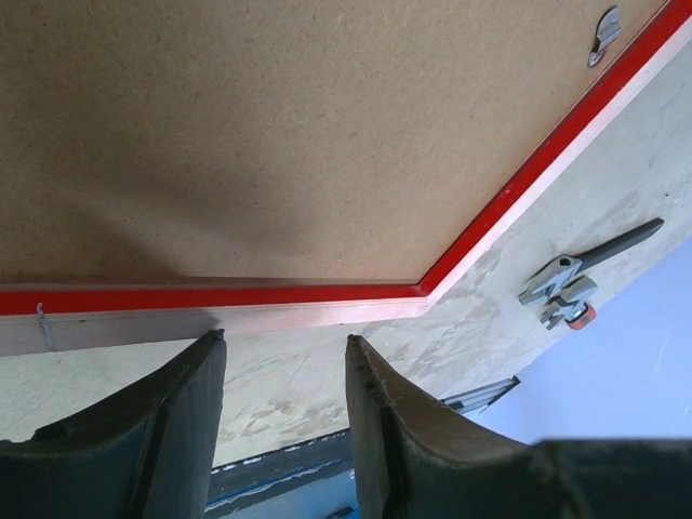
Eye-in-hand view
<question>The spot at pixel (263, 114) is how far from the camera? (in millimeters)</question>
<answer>105 millimetres</answer>
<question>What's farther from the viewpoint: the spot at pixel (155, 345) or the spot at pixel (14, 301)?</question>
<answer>the spot at pixel (155, 345)</answer>
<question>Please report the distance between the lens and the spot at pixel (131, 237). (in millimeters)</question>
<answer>110 millimetres</answer>
